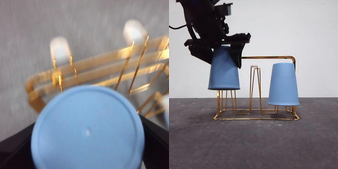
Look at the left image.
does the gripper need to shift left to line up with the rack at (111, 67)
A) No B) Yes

A)

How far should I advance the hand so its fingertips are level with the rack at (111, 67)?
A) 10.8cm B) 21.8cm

B)

